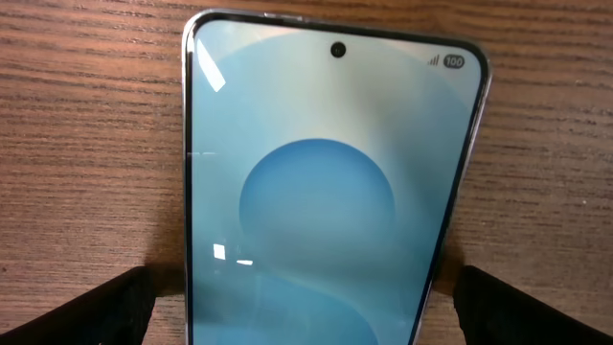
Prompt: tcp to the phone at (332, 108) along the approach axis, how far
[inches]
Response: 0.4 in

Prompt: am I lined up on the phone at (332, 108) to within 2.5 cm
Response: No

